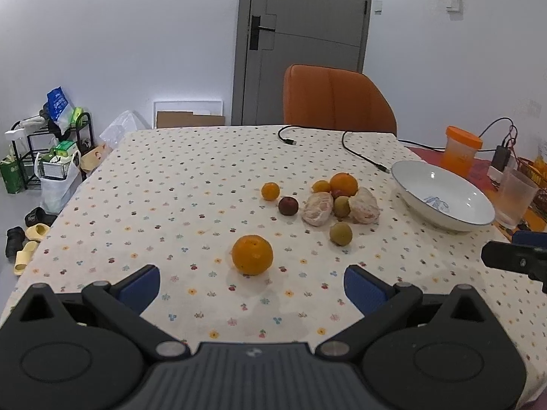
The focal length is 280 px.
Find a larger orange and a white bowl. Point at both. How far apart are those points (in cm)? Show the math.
Larger orange: pixel (251, 252), depth ≈ 25.4 cm
White bowl: pixel (449, 201), depth ≈ 41.7 cm
Offset in the image plane ≈ 36.0 cm
Depth offset = 41.7 − 25.4 = 16.3 cm
Straight-line distance = √(offset in the image plane² + depth offset²) = √(36.0² + 16.3²) = 39.5 cm
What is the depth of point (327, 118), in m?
0.833
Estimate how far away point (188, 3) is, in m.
1.384
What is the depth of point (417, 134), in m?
1.250
